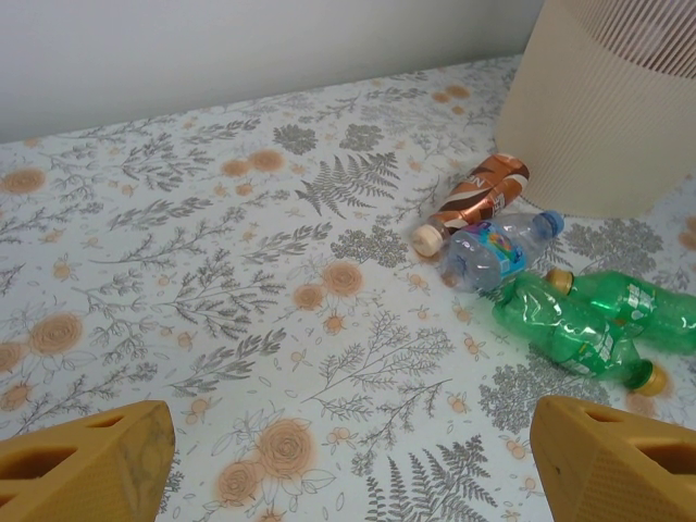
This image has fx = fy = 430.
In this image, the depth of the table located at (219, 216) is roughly 46.9 cm.
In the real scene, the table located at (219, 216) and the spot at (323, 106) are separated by 25.7 cm, point to point.
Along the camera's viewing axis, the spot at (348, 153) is 56.4 cm out.
